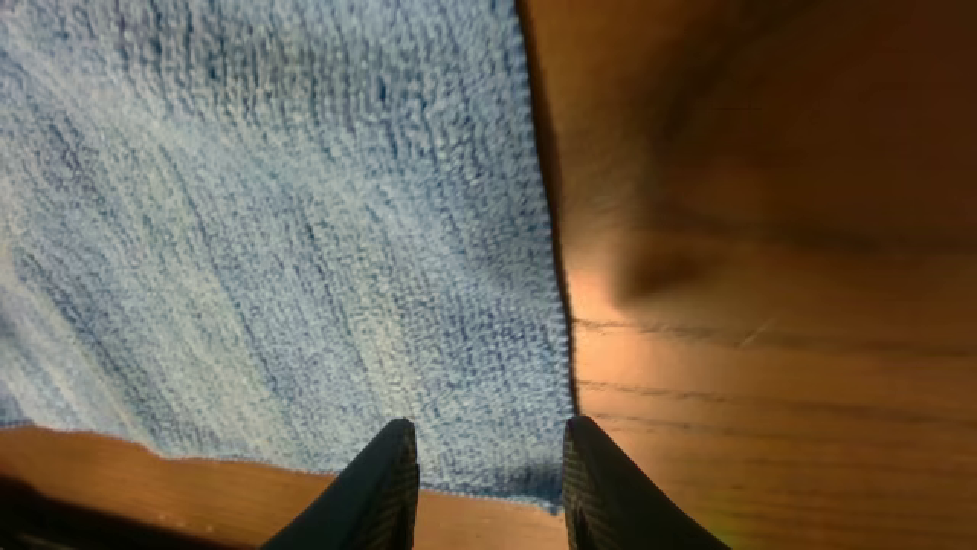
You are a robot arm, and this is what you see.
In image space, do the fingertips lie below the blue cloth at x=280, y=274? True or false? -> True
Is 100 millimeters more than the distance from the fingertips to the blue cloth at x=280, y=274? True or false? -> True
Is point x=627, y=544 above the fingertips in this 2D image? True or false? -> False
